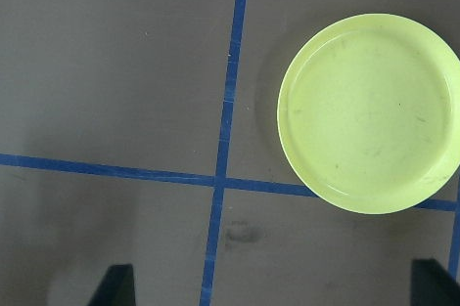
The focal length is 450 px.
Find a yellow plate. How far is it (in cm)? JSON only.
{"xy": [375, 113], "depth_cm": 42.9}
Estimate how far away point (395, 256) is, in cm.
43.8
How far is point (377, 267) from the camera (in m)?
0.437
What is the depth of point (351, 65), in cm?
42.5
